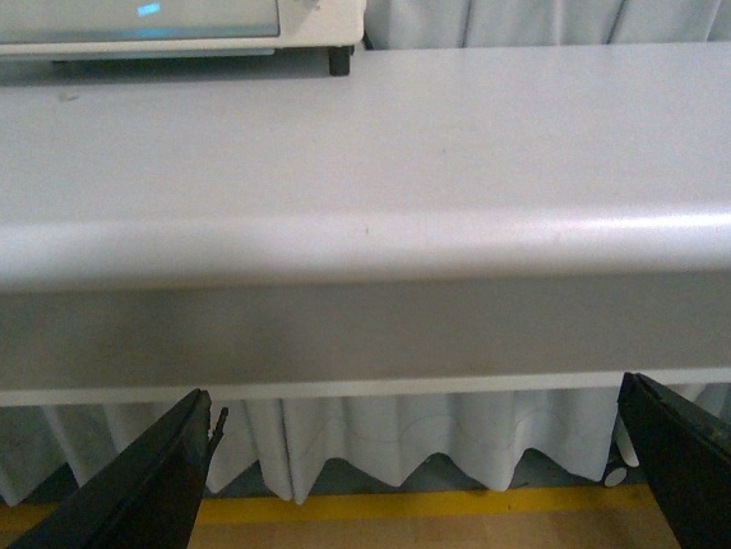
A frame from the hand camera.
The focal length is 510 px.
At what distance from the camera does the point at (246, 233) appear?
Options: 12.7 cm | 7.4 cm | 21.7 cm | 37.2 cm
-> 21.7 cm
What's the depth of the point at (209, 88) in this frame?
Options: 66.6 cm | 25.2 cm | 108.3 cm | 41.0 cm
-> 41.0 cm
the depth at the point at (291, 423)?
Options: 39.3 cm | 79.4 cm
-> 79.4 cm
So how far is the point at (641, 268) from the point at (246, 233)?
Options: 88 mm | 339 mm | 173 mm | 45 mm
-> 173 mm
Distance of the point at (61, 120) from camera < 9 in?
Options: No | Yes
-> No
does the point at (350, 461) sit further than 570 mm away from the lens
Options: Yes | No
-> Yes
